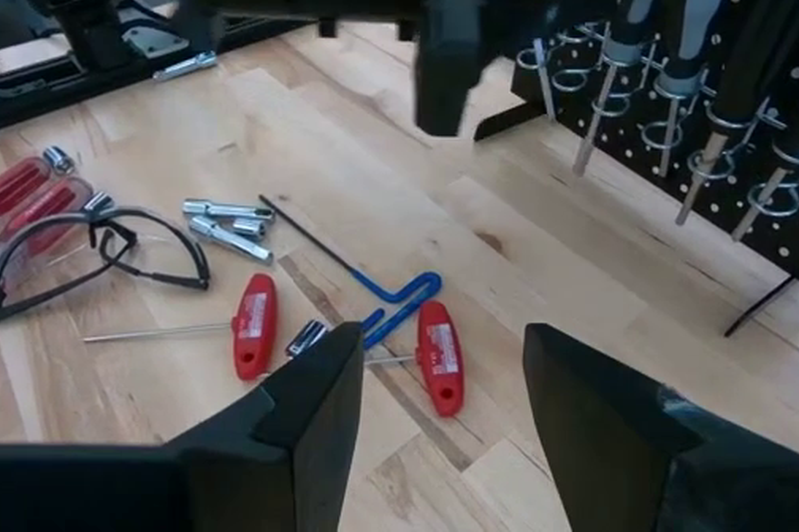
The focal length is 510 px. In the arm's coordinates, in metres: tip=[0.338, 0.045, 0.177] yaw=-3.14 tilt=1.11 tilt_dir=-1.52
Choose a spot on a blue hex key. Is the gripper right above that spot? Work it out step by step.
Blue hex key: at (395, 303)
Spot straight below the gripper: below the image
Error right in the image ≈ -0.031 m
Error up in the image ≈ 0.149 m
Image right, in the arm's axes = (cos(yaw), sin(yaw)) = (cos(-3.14), sin(-3.14)) = (-1.000, -0.002)
Image up, in the arm's axes = (-sin(yaw), cos(yaw)) = (0.002, -1.000)
Move = error right · image right + error up · image up = -0.031 · (-1.000, -0.002) + 0.149 · (0.002, -1.000) = (0.031, -0.149) m
Target = tip + move = (0.338, 0.045) + (0.031, -0.149) = (0.369, -0.104) m
Length of the move = √(0.031² + (-0.149)²) = 0.152 m
Lined up (within 0.02 m)? 0.152 ≥ 0.02, so no
